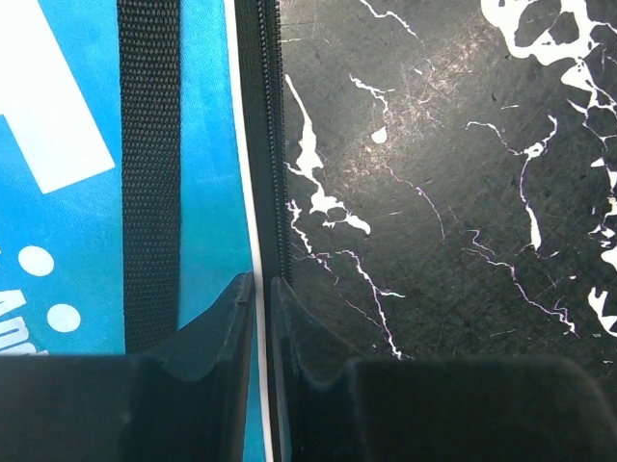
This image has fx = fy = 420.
**Question:** Camera-wise, the point at column 412, row 246 or the point at column 164, row 48, which is closer?
**Answer:** The closer one is the point at column 164, row 48.

**Question:** The point at column 582, row 61: how much farther than the point at column 69, row 131?
**Answer:** by 22 millimetres

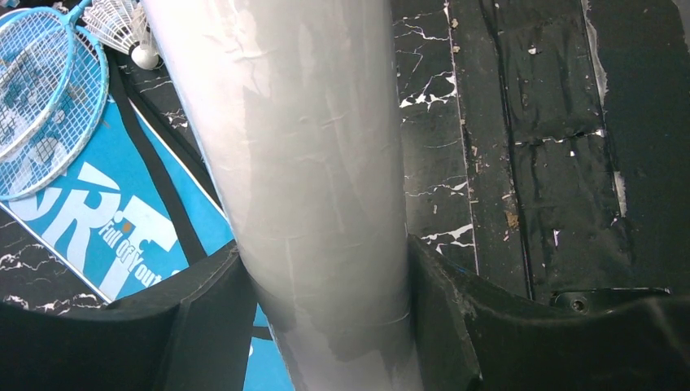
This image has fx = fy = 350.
**Question:** Camera-wise, the point at column 436, row 20 or the point at column 112, row 206, which is closer?
**Answer:** The closer one is the point at column 436, row 20.

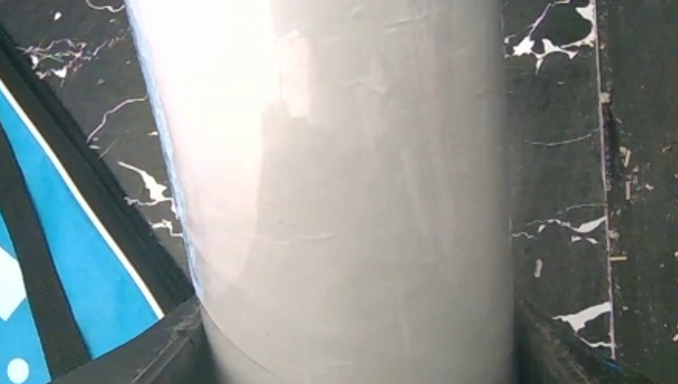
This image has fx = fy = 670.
**Question:** Camera-wise, the point at column 253, row 95 or the point at column 565, row 61, which is closer?
**Answer:** The closer one is the point at column 253, row 95.

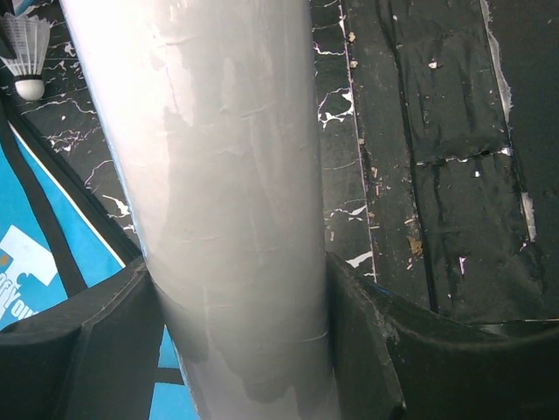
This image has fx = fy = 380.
**Question:** Camera-wise, the point at column 198, row 376 or the point at column 423, row 197, which is closer?
**Answer:** The closer one is the point at column 198, row 376.

